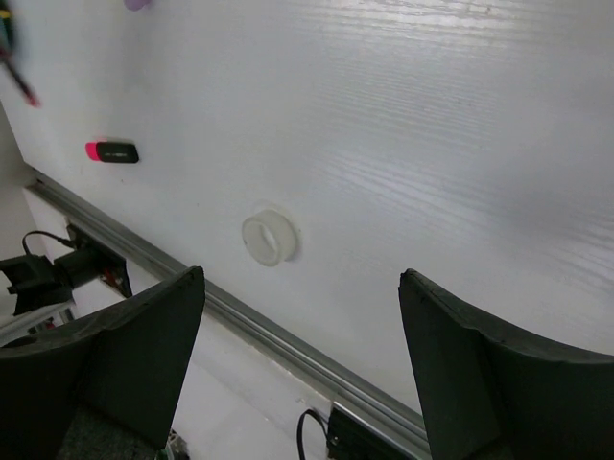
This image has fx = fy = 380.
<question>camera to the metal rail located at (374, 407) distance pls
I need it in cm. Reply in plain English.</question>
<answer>That's 37.6cm.</answer>
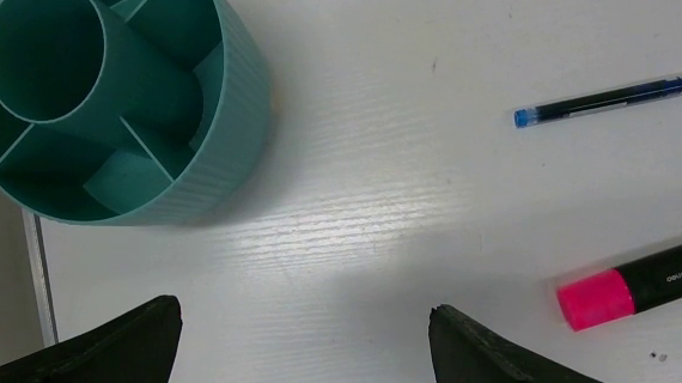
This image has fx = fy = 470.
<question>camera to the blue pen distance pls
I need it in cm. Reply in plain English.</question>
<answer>That's 25.4cm.</answer>
